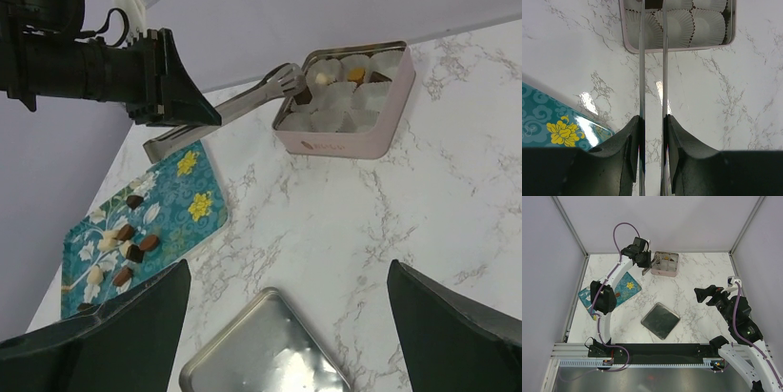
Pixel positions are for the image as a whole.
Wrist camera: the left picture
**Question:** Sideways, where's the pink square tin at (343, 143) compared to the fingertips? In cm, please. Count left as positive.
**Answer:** -7.9

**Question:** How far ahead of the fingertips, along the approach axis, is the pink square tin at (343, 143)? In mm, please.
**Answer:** 352

